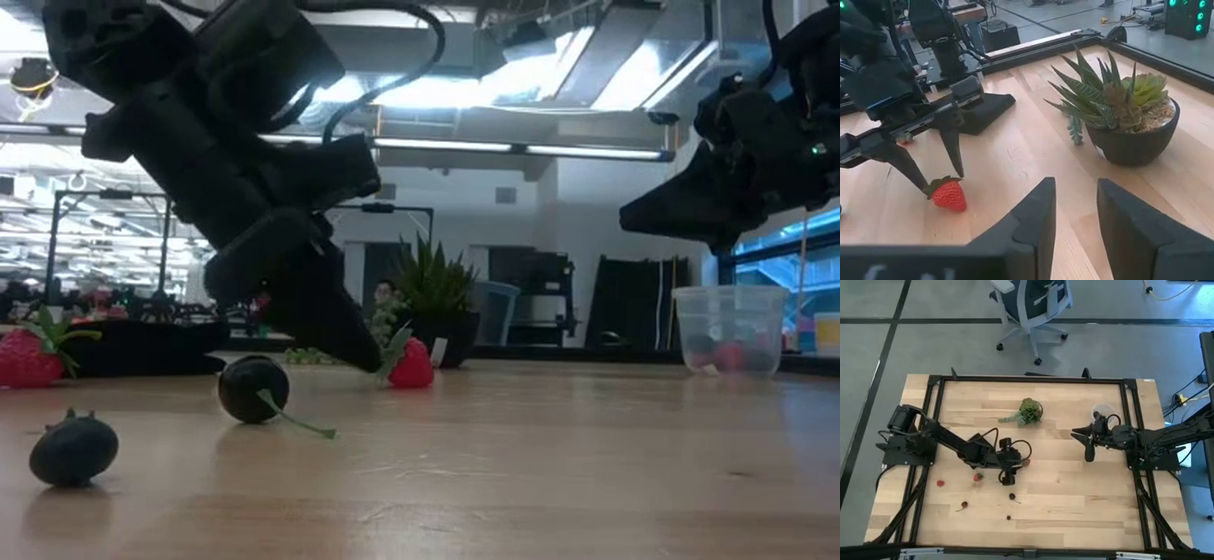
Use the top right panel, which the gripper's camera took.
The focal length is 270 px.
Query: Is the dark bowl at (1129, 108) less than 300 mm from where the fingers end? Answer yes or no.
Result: yes
